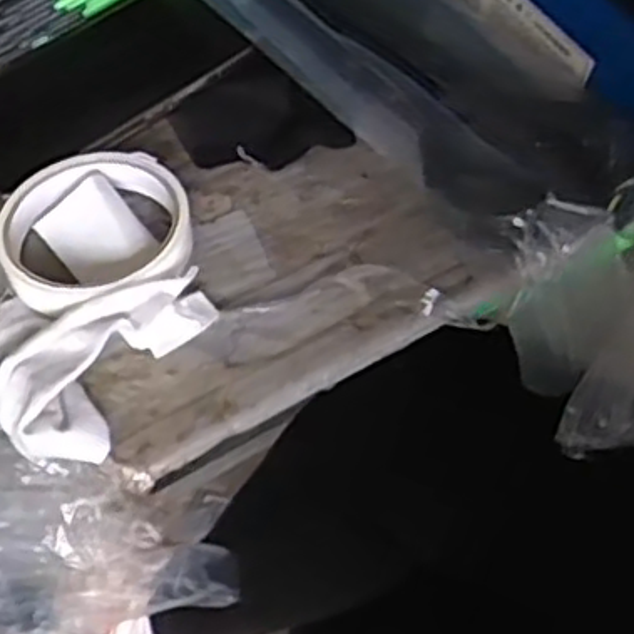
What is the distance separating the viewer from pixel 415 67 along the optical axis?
46.8cm

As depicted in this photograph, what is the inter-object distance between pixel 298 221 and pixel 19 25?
188 mm

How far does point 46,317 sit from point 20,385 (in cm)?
3.4

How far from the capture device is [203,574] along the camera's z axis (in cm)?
63.2

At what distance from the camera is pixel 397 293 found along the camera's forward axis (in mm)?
440

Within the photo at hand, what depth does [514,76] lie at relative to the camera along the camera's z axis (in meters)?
0.477

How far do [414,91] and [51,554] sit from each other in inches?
14.06

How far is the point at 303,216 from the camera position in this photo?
0.467m

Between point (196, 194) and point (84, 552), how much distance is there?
0.862 ft

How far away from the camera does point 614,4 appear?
44.8 cm

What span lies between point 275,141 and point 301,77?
0.034m

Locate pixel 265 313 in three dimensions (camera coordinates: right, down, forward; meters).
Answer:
(-0.024, -0.002, 0.433)

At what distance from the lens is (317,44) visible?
0.469 metres

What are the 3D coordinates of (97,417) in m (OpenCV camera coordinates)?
(-0.091, 0.042, 0.401)

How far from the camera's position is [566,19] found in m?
0.466

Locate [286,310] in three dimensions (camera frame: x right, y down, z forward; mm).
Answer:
(-14, -3, 434)

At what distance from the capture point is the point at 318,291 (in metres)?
0.439

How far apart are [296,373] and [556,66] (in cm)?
19.5
